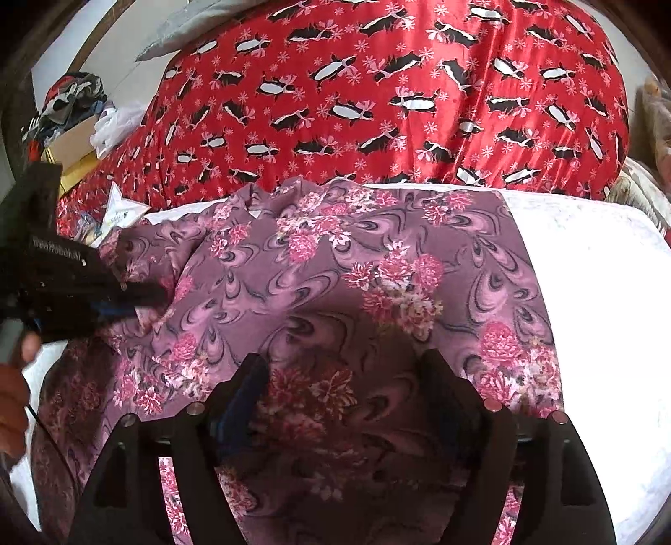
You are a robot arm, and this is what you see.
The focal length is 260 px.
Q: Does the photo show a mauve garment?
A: yes
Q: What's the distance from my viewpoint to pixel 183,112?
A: 295 millimeters
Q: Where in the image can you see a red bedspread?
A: 378,92
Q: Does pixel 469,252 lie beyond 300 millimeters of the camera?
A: no
